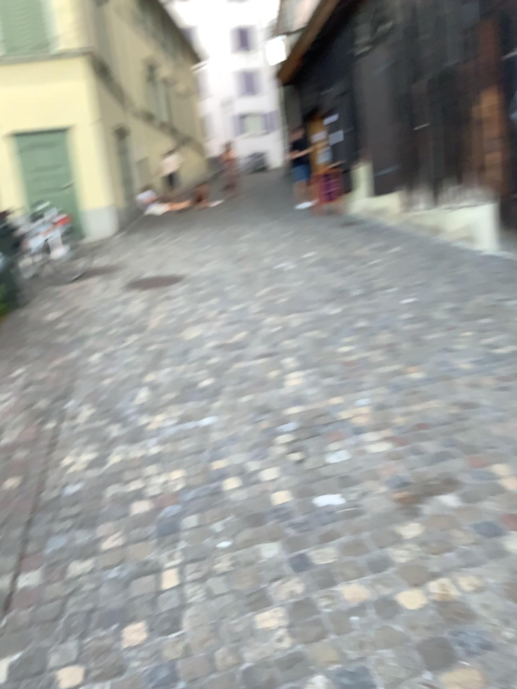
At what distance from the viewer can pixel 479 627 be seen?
1614 mm

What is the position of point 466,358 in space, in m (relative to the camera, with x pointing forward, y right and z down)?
(3.64, 1.31, 0.13)

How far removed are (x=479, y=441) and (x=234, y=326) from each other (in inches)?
107

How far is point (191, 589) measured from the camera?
1910 millimetres

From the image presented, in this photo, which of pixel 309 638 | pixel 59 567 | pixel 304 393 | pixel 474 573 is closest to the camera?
pixel 309 638

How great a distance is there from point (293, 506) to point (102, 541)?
0.75m

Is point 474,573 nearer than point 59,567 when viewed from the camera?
Yes

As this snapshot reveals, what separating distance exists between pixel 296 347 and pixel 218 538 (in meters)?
2.24

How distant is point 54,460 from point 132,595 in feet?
4.02

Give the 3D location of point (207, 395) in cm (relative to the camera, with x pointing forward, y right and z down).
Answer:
(354, -31, 36)

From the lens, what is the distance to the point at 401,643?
62.6 inches

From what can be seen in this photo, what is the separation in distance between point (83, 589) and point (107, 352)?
284 centimetres

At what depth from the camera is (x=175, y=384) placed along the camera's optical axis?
3.78m

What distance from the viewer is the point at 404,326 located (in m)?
4.45

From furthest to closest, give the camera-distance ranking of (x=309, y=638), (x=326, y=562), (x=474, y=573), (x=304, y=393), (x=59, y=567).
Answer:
(x=304, y=393) > (x=59, y=567) > (x=326, y=562) > (x=474, y=573) > (x=309, y=638)

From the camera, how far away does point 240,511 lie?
91.0 inches

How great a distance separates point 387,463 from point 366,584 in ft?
2.53

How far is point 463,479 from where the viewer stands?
7.67 ft

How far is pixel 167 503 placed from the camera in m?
2.43

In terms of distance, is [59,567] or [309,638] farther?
[59,567]

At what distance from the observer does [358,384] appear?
344 centimetres

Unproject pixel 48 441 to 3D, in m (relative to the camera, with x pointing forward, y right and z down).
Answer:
(3.19, -1.15, 0.57)
